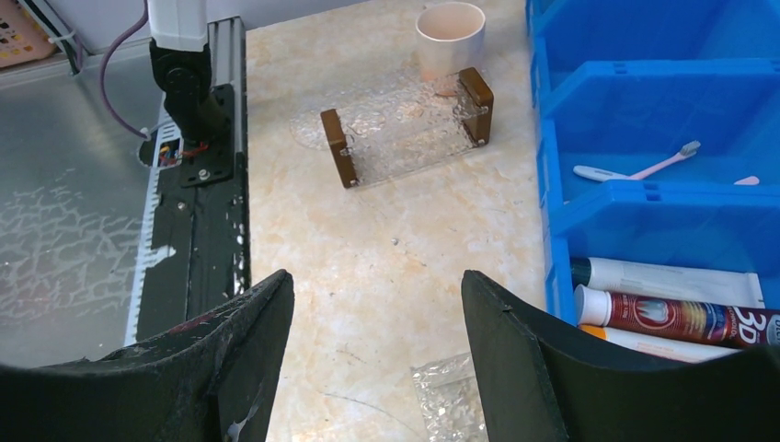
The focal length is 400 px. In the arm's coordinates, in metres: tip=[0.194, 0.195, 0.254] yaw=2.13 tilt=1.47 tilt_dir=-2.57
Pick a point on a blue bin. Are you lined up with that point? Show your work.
Blue bin: at (637, 221)
Going straight down, the gripper lands at: (409, 402)
Error right in the image ~ 0.194 m
Error up in the image ~ 0.117 m
Image right, in the arm's axes = (cos(yaw), sin(yaw)) = (cos(2.13), sin(2.13)) = (-0.531, 0.848)
Image up, in the arm's axes = (-sin(yaw), cos(yaw)) = (-0.848, -0.531)
Move = error right * image right + error up * image up = 0.194 * (-0.531, 0.848) + 0.117 * (-0.848, -0.531) = (-0.202, 0.102) m
Target = tip + move = (0.194, 0.195) + (-0.202, 0.102) = (-0.008, 0.297) m
Length of the move = sqrt((-0.202)**2 + 0.102**2) = 0.226 m
Lined up (within 0.02 m)? 0.226 >= 0.02, so no
